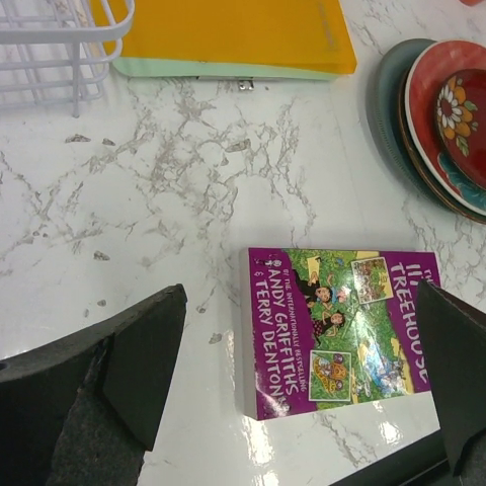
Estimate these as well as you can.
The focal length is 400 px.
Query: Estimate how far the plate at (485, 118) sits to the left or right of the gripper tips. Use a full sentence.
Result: The arm's lateral step to align the jaws with the plate at (485, 118) is 21.0 centimeters to the right.
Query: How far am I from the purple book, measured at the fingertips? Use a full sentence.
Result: Measured at the fingertips, my distance to the purple book is 18.6 centimeters.
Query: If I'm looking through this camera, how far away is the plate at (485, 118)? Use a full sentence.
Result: Seen from the camera, the plate at (485, 118) lies at a depth of 44.9 centimeters.
